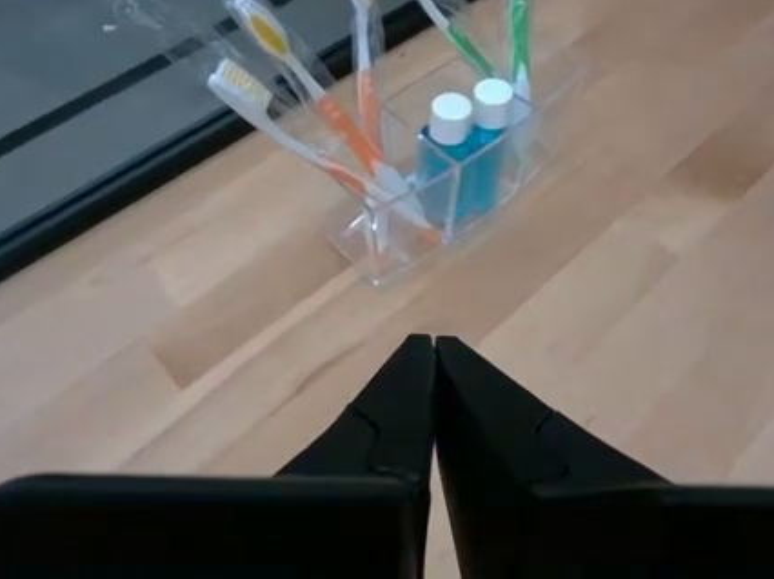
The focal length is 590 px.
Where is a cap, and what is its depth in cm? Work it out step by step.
Location: (491, 89)
Edges: (494, 78), (494, 127)
Span in the image = 127 - 78 = 49 px
True span ≈ 2.8 cm
Distance = focal length · true span / span in the image = 590 · 2.8 / 49 = 33.7 cm
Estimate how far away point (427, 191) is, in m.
0.340
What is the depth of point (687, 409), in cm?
32.7
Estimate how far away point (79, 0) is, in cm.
206.4
